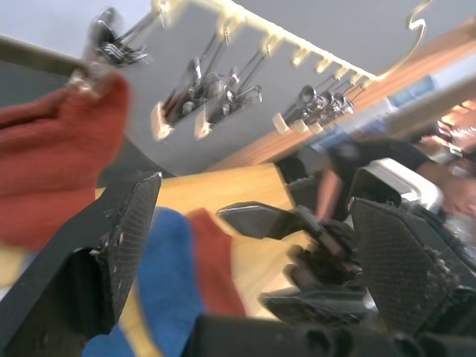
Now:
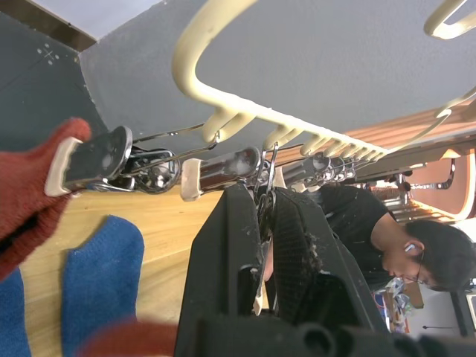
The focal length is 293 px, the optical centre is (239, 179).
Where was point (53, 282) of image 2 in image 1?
hidden
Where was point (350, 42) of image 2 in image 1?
out of view
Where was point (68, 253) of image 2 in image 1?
hidden
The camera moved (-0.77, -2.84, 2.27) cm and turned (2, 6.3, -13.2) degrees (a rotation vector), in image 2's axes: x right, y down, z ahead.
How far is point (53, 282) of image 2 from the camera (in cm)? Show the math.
Match in image 1: hidden, so can't triangulate
Estimated depth ≈ 26.3 cm
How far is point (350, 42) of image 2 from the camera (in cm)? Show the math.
Match in image 1: out of view, so can't triangulate
Estimated depth ≈ 57.2 cm
